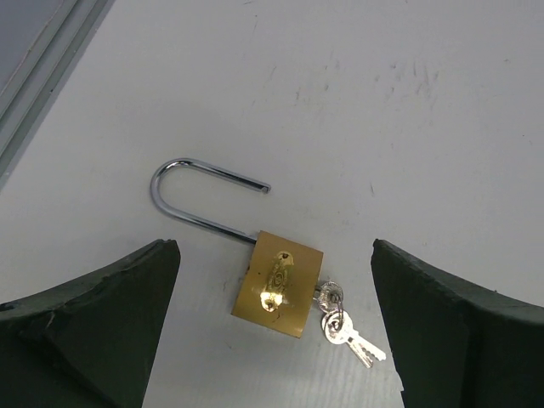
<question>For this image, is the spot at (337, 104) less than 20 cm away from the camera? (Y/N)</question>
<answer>N.</answer>
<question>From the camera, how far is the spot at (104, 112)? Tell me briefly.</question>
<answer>I'd say 24.2 cm.</answer>
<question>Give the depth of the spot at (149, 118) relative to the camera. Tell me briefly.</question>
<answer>Roughly 24.5 cm from the viewpoint.</answer>
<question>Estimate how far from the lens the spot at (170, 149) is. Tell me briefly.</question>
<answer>It's about 24.0 cm away.</answer>
